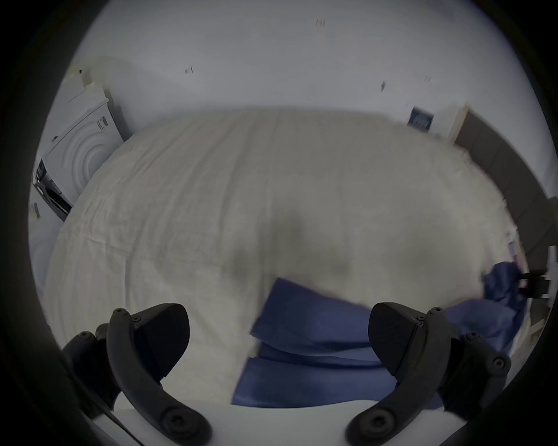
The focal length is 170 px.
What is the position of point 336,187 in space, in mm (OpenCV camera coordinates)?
(109, -68, 296)

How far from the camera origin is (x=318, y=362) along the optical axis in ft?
0.47

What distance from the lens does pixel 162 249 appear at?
22.9 cm

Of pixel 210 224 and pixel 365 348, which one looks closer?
pixel 365 348

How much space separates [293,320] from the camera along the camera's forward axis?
17.1cm

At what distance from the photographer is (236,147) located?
1.291 feet

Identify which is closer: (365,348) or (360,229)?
(365,348)

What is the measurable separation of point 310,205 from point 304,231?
5.2 centimetres

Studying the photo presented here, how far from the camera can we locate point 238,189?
0.974ft

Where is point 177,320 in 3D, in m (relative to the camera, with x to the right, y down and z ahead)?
(-0.053, 0.050, 0.065)

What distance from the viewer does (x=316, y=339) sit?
157 mm

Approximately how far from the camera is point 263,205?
0.27 m

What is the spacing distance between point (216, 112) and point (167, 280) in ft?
2.47

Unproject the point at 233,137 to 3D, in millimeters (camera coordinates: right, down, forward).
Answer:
(-136, -254, 431)

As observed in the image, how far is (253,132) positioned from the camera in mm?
442

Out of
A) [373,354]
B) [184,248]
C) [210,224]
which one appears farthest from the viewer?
[210,224]

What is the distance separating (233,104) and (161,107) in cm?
47.9

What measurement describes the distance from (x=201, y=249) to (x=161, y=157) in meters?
0.39

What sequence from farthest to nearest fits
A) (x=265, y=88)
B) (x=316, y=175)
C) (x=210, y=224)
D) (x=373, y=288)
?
(x=265, y=88), (x=316, y=175), (x=210, y=224), (x=373, y=288)

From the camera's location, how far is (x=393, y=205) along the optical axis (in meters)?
0.27

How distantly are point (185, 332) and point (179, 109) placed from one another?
109.2 centimetres

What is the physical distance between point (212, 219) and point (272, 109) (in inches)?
23.75

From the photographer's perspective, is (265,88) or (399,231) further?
(265,88)
